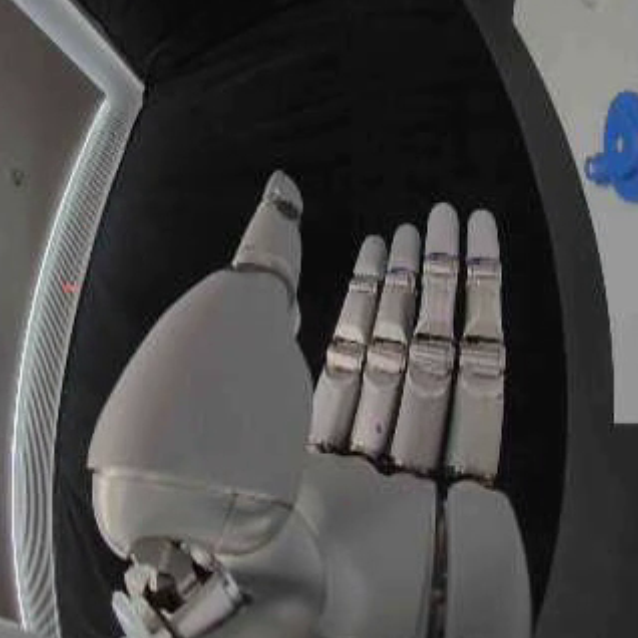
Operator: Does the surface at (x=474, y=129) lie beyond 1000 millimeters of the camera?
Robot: No
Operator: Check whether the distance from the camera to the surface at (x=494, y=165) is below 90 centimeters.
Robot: Yes
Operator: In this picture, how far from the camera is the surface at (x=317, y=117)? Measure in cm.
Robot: 78.4 centimeters
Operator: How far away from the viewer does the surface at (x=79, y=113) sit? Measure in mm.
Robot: 914 millimeters
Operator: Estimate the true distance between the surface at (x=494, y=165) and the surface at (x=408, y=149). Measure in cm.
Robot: 24.0 centimeters
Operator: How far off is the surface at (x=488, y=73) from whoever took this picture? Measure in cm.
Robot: 61.1 centimeters
